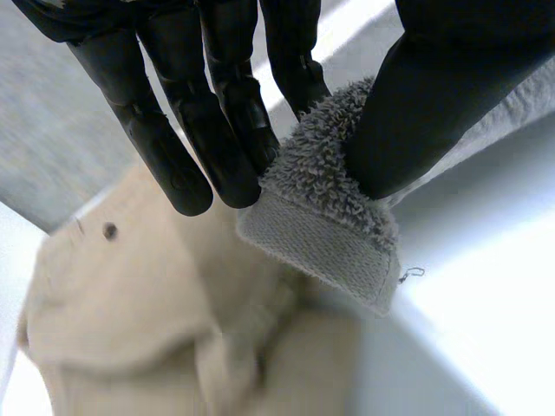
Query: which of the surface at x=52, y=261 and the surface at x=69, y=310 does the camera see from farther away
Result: the surface at x=52, y=261
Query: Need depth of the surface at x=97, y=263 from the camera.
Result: roughly 316 millimetres
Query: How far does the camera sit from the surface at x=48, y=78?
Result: roughly 500 millimetres
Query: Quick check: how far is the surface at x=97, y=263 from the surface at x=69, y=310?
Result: roughly 53 millimetres
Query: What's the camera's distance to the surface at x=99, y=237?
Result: roughly 350 millimetres
